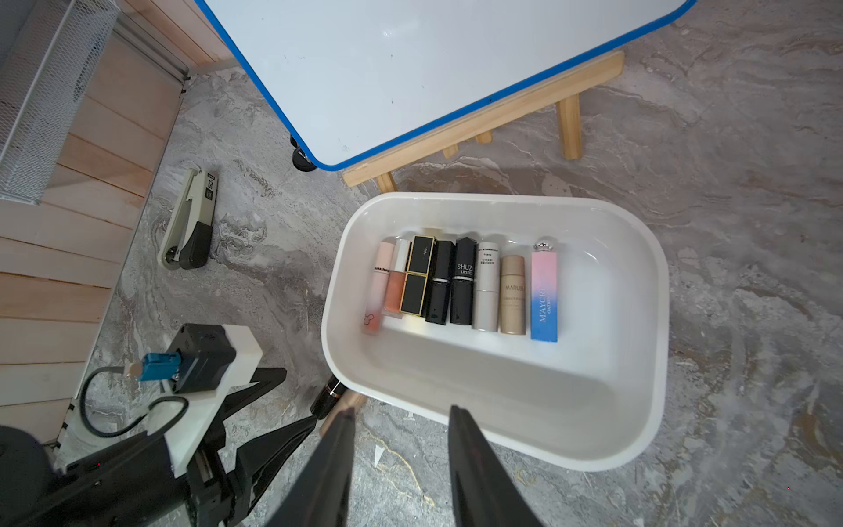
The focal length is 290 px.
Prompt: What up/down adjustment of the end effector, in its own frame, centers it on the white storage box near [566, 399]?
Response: down 4.2 in

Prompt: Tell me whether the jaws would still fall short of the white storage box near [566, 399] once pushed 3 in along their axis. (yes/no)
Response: yes

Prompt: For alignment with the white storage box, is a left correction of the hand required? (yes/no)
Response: no

